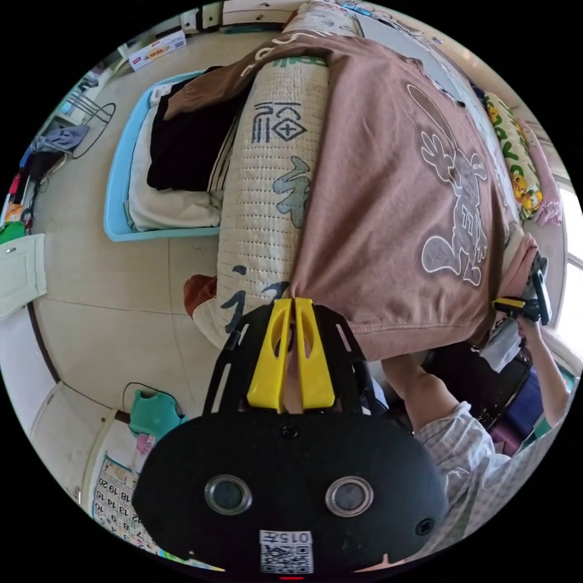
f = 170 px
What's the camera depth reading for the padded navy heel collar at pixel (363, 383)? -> I can't tell, because I don't see any padded navy heel collar.
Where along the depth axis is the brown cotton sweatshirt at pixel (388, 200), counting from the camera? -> The depth is 14.4 cm.
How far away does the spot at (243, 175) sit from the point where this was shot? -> About 13.9 cm.
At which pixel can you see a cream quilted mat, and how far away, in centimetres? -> (272, 182), 13.6 cm
